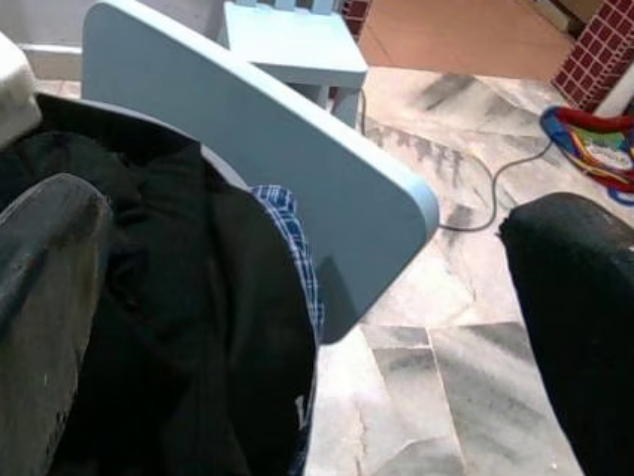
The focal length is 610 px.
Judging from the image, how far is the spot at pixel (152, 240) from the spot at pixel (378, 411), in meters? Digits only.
0.839
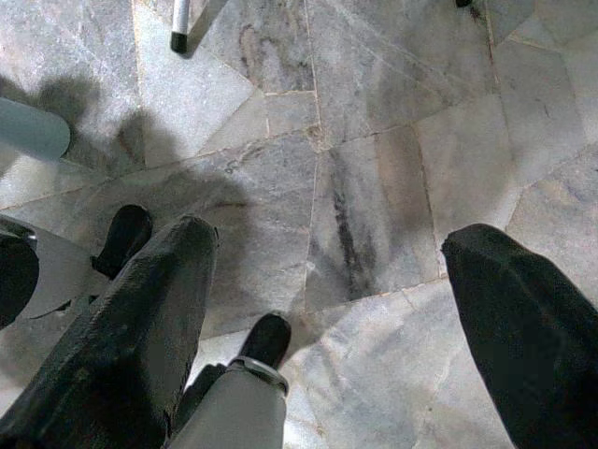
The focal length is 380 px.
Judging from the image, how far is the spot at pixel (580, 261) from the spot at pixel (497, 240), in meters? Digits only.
0.723
